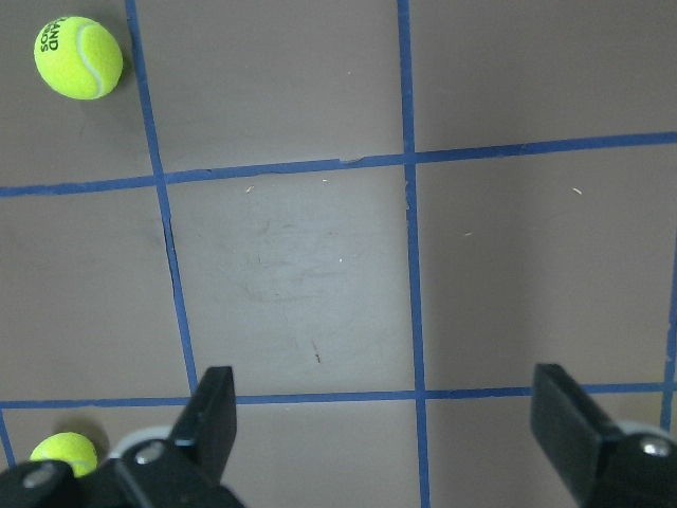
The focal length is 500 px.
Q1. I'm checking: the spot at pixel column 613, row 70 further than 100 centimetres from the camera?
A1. no

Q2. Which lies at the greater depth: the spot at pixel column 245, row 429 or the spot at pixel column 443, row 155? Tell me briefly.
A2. The spot at pixel column 245, row 429 is the more distant one.

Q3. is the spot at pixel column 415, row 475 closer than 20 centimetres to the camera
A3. no

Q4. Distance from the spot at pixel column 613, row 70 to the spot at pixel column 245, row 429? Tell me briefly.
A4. It's about 48.8 centimetres.

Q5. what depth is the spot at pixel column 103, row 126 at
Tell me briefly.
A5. Somewhere near 46.1 centimetres.

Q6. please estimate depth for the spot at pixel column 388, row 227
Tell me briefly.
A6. The camera is 46.0 centimetres from the spot at pixel column 388, row 227.

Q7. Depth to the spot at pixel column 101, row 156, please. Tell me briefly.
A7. Roughly 46.8 centimetres from the viewpoint.

